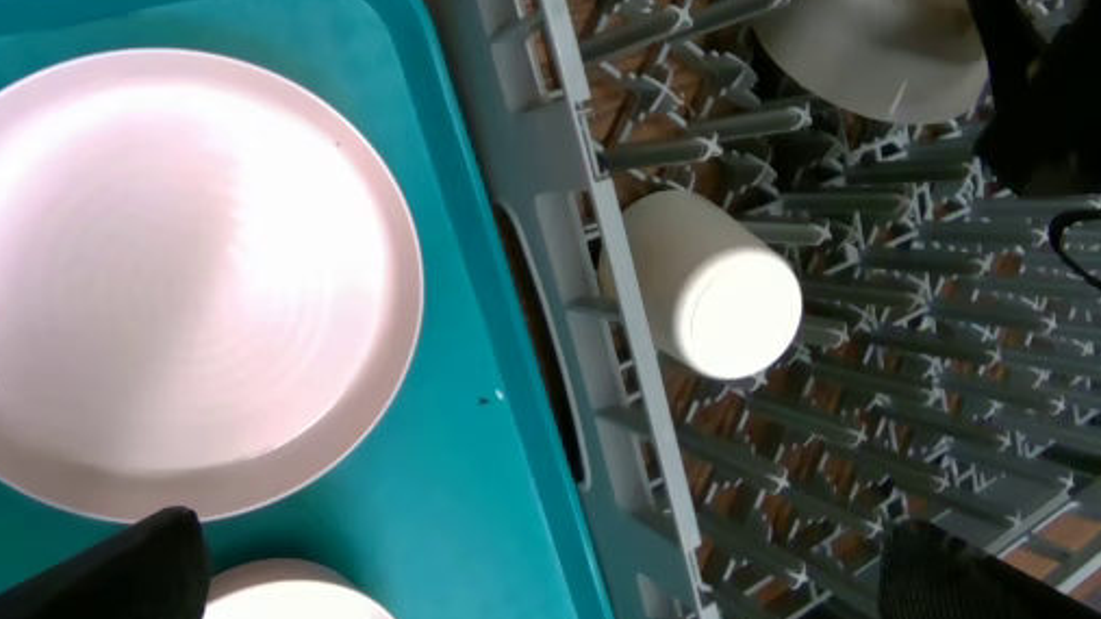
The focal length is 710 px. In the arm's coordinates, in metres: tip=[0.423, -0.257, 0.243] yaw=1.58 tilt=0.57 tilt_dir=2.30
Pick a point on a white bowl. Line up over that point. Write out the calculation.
White bowl: pixel (157, 276)
Where the gripper would land: (307, 324)
Error right in the image ≈ -0.058 m
Error up in the image ≈ 0.023 m
Image right, in the arm's axes = (cos(yaw), sin(yaw)) = (cos(1.58), sin(1.58)) = (-0.009, 1.000)
Image up, in the arm's axes = (-sin(yaw), cos(yaw)) = (-1.000, -0.009)
Move = error right × image right + error up × image up = -0.058 × (-0.009, 1.000) + 0.023 × (-1.000, -0.009) = (-0.022, -0.058) m
New position = tip + move = (0.423, -0.257) + (-0.022, -0.058) = (0.401, -0.315) m
Length of the move = √((-0.022)² + (-0.058)²) = 0.062 m
Lined up before the move (within 0.02 m)? 0.062 ≥ 0.02, so no
